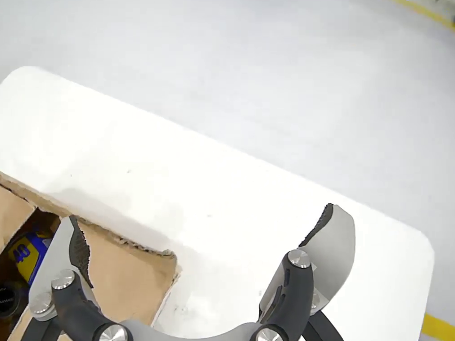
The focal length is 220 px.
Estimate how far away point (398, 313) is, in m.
0.36
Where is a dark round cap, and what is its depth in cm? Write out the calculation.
Pixel: (3, 301)
Endpoints: (7, 280), (7, 319)
Apparent span = 319 − 280 = 39 px
True span ≈ 5.2 cm
Distance from the camera = focal length × true span ÷ apparent span = 220 × 5.2 ÷ 39 = 29.3 cm
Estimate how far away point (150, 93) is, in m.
1.27
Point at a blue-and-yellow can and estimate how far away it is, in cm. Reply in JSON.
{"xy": [24, 253], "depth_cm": 32.1}
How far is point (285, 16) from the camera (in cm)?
144.3
